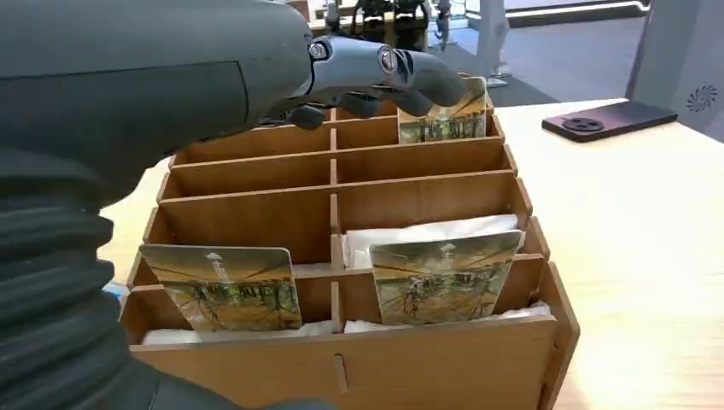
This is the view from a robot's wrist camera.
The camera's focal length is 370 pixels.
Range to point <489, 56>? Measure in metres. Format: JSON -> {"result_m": 3.090}
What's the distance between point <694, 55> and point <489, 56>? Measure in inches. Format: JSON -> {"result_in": 83.8}
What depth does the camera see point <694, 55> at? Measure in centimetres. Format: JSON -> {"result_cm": 111.9}
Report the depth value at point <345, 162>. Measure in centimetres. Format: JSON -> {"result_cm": 22.5}
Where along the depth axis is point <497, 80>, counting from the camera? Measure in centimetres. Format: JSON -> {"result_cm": 322.2}
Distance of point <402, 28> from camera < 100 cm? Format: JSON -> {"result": false}
